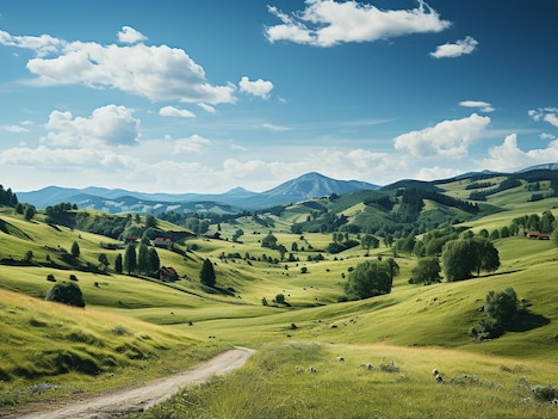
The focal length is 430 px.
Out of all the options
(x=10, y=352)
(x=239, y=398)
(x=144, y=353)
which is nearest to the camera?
(x=239, y=398)

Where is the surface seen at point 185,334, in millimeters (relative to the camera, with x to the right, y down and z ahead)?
(-13305, 17803, 60505)

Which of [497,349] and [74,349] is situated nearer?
[74,349]

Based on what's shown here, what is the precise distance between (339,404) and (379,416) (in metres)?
2.62

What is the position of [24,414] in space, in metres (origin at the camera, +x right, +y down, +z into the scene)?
(-11.80, 9.51, 19.65)

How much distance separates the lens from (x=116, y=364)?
3245 cm

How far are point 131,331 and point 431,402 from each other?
31309 millimetres

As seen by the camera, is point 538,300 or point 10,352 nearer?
point 10,352

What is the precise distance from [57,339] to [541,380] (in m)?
34.4

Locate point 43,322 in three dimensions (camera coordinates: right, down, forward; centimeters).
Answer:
(-1891, 910, 3407)

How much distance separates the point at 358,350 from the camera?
45814mm

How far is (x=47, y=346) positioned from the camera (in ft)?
98.2

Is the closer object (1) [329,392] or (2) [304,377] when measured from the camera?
(1) [329,392]

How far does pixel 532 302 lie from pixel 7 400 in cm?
6453

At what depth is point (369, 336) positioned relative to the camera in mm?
67535

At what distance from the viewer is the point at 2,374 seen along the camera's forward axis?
24.6 m

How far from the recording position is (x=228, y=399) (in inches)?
434

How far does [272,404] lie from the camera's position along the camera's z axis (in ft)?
64.1

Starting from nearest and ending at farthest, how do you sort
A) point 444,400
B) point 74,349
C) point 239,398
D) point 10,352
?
point 239,398 < point 444,400 < point 10,352 < point 74,349

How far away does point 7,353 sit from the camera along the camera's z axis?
26.5 metres

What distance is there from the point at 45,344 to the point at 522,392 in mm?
30759

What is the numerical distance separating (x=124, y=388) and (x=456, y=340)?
45.7m

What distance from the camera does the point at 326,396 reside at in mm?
22464
